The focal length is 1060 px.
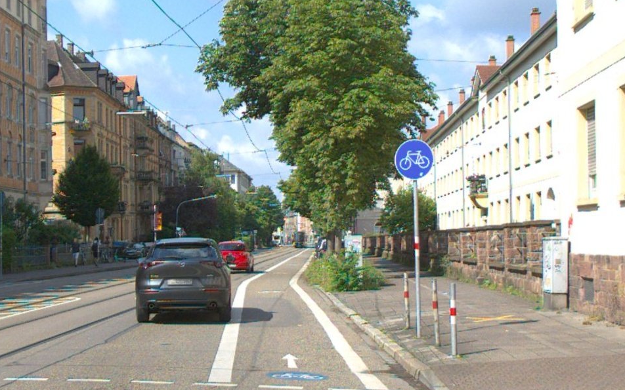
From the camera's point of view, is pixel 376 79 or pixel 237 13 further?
pixel 237 13

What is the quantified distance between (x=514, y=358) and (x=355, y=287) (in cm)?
1789

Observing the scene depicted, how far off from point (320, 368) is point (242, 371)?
114cm

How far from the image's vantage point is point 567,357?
1242cm

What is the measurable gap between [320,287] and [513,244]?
24.6 feet

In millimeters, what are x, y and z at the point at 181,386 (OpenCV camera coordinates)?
(-1357, 1902, 10899)

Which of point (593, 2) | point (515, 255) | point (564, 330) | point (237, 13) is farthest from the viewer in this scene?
point (237, 13)

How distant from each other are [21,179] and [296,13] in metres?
42.6

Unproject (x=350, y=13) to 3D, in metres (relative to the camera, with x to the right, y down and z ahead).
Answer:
(1.34, -6.23, 38.68)

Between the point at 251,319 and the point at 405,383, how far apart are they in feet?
26.3

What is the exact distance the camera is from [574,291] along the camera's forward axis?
1941 cm

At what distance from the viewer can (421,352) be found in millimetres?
14091

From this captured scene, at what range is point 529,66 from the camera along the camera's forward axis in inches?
2141

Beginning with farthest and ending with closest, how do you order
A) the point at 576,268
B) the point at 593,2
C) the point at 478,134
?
1. the point at 478,134
2. the point at 576,268
3. the point at 593,2

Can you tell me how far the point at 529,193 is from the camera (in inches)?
2195

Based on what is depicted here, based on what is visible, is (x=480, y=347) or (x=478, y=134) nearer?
(x=480, y=347)

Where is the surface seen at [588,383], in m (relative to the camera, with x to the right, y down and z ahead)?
(2.73, 1.79, 10.72)

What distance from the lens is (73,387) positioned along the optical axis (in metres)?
10.7

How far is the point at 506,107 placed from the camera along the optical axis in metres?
62.6

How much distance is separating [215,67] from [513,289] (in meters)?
24.1

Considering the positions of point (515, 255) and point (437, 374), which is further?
point (515, 255)

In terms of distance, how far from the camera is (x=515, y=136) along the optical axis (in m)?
58.8

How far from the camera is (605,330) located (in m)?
15.2
